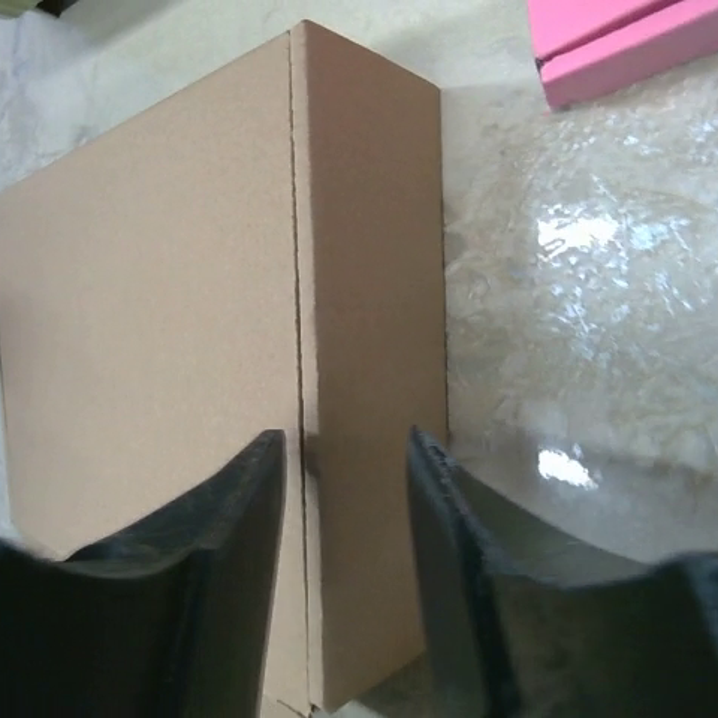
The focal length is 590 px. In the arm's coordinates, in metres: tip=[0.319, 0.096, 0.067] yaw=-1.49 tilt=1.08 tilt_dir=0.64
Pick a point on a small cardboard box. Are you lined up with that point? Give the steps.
Small cardboard box: at (219, 275)
Spot straight below the gripper: (467, 419)
Error right in the image ≈ -0.044 m
Error up in the image ≈ 0.044 m
Image right, in the arm's axes = (cos(yaw), sin(yaw)) = (cos(-1.49), sin(-1.49)) = (0.081, -0.997)
Image up, in the arm's axes = (-sin(yaw), cos(yaw)) = (0.997, 0.081)
Move = error right * image right + error up * image up = -0.044 * (0.081, -0.997) + 0.044 * (0.997, 0.081) = (0.040, 0.047) m
Target = tip + move = (0.319, 0.096) + (0.040, 0.047) = (0.359, 0.143) m
Length of the move = sqrt(0.040^2 + 0.047^2) = 0.062 m
Lined up (within 0.02 m)? 0.062 >= 0.02, so no
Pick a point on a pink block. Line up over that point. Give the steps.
Pink block: at (687, 30)
Spot straight below the gripper: (467, 419)
Error right in the image ≈ 0.068 m
Error up in the image ≈ 0.089 m
Image right, in the arm's axes = (cos(yaw), sin(yaw)) = (cos(-1.49), sin(-1.49)) = (0.081, -0.997)
Image up, in the arm's axes = (-sin(yaw), cos(yaw)) = (0.997, 0.081)
Move = error right * image right + error up * image up = 0.068 * (0.081, -0.997) + 0.089 * (0.997, 0.081) = (0.094, -0.061) m
Target = tip + move = (0.319, 0.096) + (0.094, -0.061) = (0.413, 0.035) m
Length of the move = sqrt(0.094^2 + (-0.061)^2) = 0.112 m
Lined up to begin with (within 0.02 m)? 0.112 >= 0.02, so no
